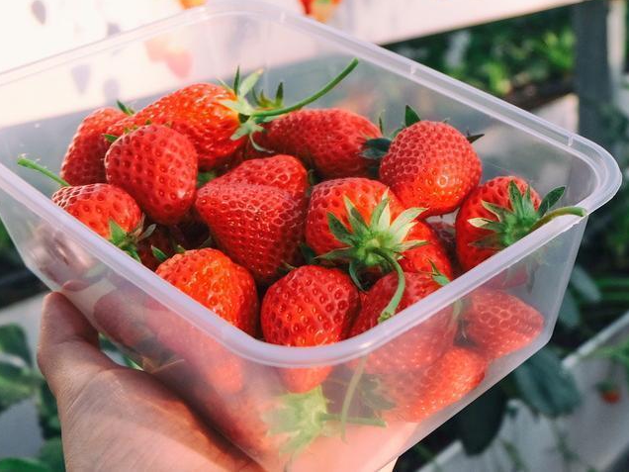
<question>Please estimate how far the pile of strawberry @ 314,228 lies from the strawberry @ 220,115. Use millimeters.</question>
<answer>51mm.</answer>
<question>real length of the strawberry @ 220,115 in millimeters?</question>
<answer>67mm.</answer>
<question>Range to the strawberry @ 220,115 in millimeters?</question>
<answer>351mm.</answer>
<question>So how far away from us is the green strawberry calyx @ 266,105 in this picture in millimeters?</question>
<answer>367mm.</answer>
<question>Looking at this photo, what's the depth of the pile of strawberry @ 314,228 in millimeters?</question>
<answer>319mm.</answer>
